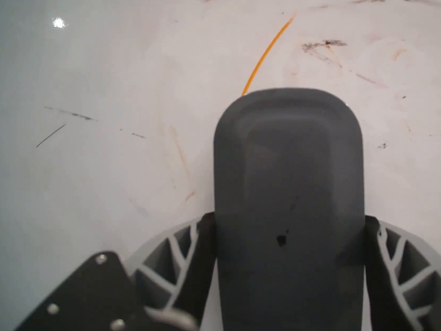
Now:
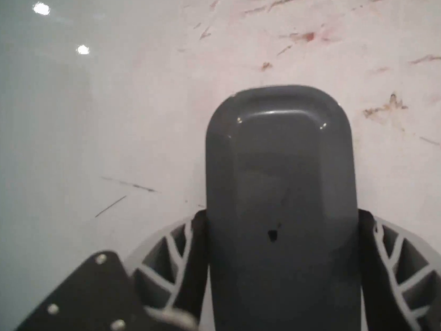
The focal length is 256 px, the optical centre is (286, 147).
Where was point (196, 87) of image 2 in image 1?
[141, 16]
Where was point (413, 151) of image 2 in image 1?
[349, 87]
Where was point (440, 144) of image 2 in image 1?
[377, 82]
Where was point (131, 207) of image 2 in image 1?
[70, 137]
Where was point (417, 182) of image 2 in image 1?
hidden
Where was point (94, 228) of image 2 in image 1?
[35, 160]
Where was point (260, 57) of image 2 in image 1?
out of view
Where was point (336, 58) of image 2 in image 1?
out of view
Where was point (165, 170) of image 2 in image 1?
[104, 98]
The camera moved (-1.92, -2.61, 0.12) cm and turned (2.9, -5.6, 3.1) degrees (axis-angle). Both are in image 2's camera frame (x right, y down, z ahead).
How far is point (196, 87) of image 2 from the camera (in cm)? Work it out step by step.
In image 1: (141, 16)
Lens distortion: too large to triangulate
Depth ≈ 13.1 cm
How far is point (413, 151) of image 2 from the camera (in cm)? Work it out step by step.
In image 1: (349, 87)
Lens distortion: small
Corrected for the turn = (349, 87) rotated by (-2.9, 5.6, -3.1) degrees = (372, 95)
Shift in y = 95 - 151 = -56 px
Pixels from centre = 95 - 147 = -52 px
Depth = (focal length · move down - pixels from centre · move ahead) / shift = (256 · (-2.61) - (-52) · 0.12) / (-56) = (-668.16 - (-6.24)) / (-56) = -661.92 / (-56) = 11.8 cm
